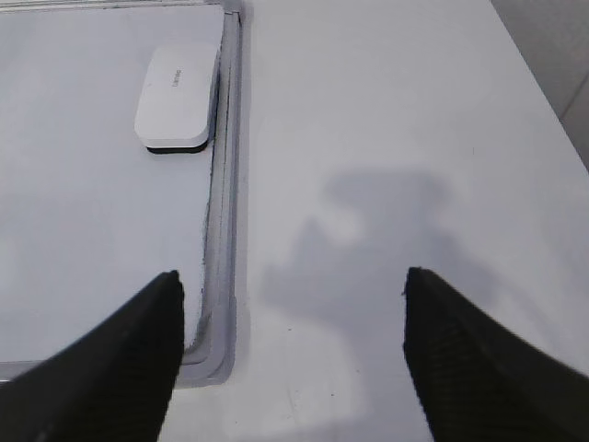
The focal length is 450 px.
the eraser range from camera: 39.9 centimetres
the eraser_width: 6.4 centimetres
